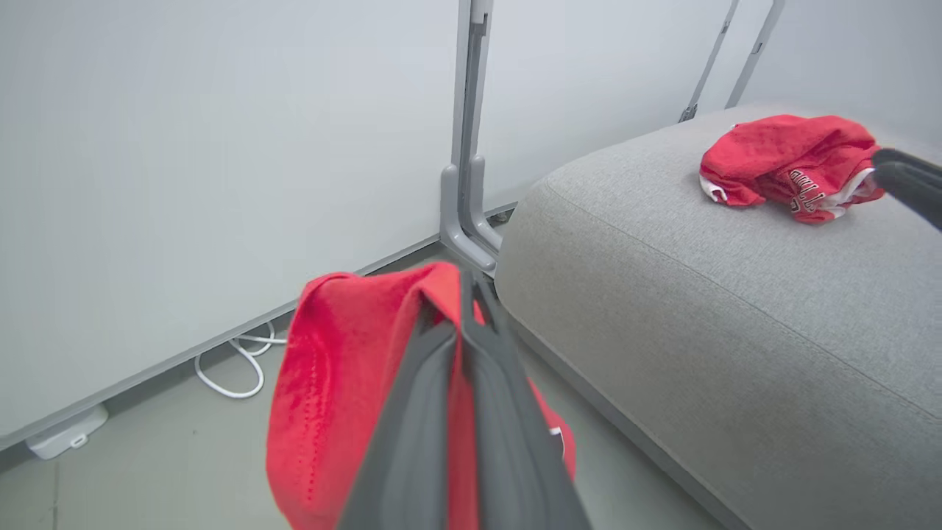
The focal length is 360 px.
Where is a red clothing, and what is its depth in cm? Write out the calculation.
Pixel: (790, 159)
Edges: (791, 209), (793, 115)
Size in the image = sqrt((793 - 791)^2 + (209 - 115)^2) = 94 px
True size ≈ 10.5 cm
Distance = focal length * true size / size in the image = 360 * 10.5 / 94 = 40.2 cm
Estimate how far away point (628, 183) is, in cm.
47.2
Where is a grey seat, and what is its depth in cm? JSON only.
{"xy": [734, 324], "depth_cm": 34.1}
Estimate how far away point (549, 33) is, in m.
0.716
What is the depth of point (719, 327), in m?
0.349
